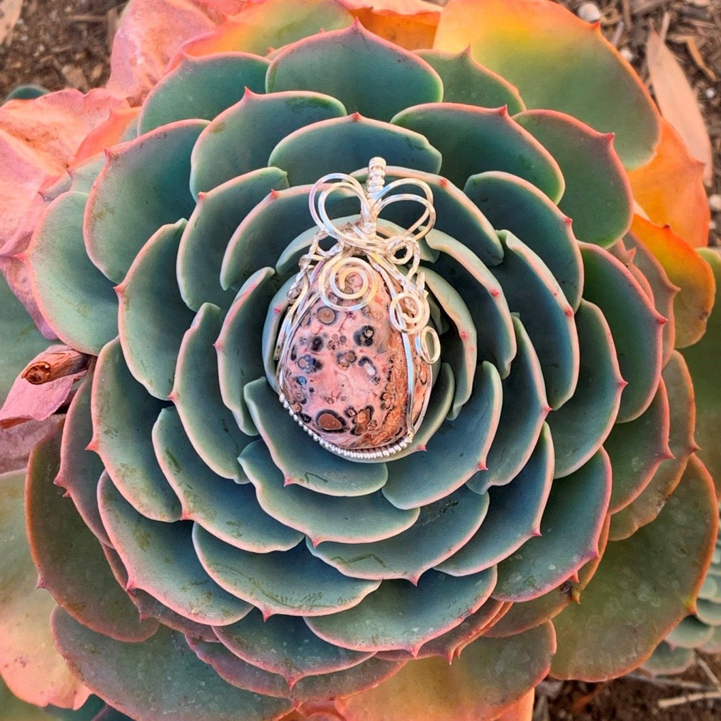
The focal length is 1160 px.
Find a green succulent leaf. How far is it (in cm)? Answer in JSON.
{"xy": [75, 555], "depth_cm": 22.9}
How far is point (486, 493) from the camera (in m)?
0.215
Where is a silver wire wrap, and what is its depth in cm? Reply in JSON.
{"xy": [367, 269], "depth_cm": 20.8}
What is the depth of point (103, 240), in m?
0.213
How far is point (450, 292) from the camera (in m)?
0.215
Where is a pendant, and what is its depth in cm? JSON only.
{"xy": [360, 324], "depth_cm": 21.0}
